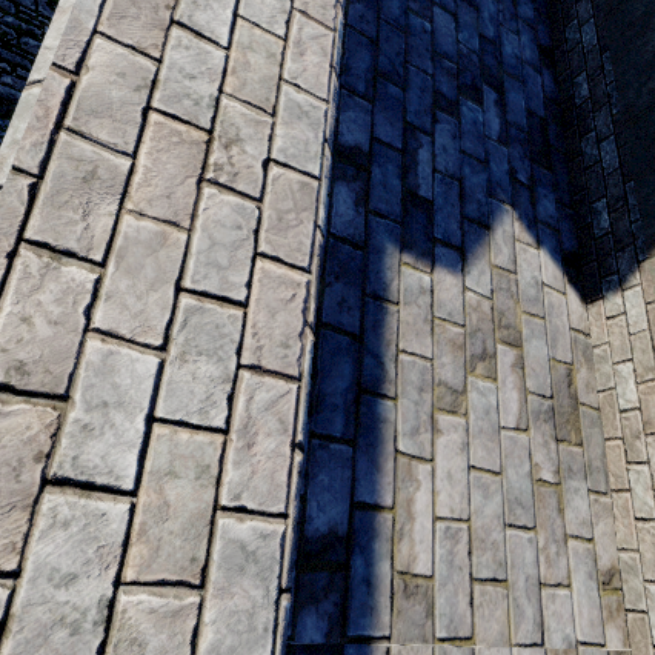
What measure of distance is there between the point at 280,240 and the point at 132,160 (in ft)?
1.64

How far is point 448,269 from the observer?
3.57m

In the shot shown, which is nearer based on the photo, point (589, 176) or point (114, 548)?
point (114, 548)

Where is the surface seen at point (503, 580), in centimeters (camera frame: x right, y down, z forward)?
(103, 150, 290)

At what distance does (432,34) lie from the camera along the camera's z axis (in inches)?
177

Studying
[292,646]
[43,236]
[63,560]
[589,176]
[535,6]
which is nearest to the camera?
[63,560]

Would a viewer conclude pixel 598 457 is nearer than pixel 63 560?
No

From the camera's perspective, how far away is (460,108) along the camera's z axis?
4344 mm

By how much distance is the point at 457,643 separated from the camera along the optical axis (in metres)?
2.63

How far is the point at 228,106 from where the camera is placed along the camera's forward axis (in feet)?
5.55

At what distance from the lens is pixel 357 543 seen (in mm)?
2506

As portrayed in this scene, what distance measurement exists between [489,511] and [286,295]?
7.25 feet

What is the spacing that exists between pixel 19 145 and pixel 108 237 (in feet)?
1.07

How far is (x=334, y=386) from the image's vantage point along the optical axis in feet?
9.00

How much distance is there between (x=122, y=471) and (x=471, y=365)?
2689 millimetres

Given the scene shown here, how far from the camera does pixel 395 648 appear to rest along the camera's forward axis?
242cm

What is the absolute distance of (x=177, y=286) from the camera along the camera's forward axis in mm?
1378

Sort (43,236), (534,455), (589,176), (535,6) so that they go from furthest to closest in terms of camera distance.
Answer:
(535,6) → (589,176) → (534,455) → (43,236)

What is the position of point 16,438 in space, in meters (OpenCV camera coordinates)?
(-0.70, 0.25, 1.05)

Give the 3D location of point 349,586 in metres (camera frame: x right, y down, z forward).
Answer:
(0.11, 1.31, 2.42)

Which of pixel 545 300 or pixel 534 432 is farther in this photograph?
pixel 545 300

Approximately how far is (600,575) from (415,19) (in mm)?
4548

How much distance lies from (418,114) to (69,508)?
12.5ft
